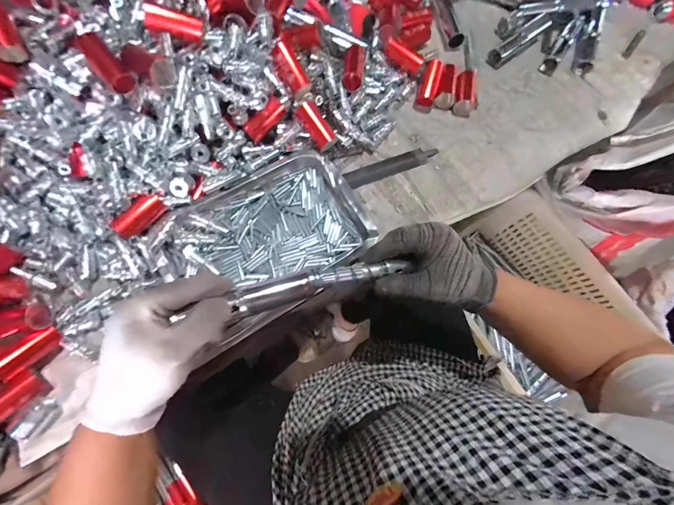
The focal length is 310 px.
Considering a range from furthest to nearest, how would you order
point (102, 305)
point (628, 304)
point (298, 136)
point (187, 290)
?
point (628, 304) > point (298, 136) > point (102, 305) > point (187, 290)

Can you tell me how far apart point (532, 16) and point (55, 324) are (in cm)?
86.9

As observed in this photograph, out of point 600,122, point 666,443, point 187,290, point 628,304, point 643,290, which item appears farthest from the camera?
point 643,290

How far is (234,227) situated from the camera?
408 millimetres

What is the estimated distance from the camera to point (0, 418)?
1.050 ft

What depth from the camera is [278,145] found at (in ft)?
1.402

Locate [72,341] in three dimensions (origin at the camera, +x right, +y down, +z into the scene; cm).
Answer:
(-31.0, 10.4, 35.7)

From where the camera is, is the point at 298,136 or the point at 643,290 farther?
the point at 643,290

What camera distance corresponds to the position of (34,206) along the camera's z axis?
0.382 metres

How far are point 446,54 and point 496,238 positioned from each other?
0.635m

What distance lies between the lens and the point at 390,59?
1.649 ft

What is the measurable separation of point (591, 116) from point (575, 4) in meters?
0.219

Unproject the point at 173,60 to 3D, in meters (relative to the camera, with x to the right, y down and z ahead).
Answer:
(-0.199, -0.233, 0.370)

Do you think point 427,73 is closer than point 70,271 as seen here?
No

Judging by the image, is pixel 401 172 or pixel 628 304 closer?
pixel 401 172

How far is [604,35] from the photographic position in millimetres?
539

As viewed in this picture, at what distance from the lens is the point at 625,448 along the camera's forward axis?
0.617 ft

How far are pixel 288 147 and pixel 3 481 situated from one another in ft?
1.637

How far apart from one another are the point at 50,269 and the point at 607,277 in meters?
1.069

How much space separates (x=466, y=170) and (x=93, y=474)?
527mm

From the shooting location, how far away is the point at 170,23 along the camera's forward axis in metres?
0.359

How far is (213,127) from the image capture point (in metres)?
0.397

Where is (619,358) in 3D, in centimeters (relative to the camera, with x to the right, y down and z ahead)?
(28.3, 10.6, 30.8)
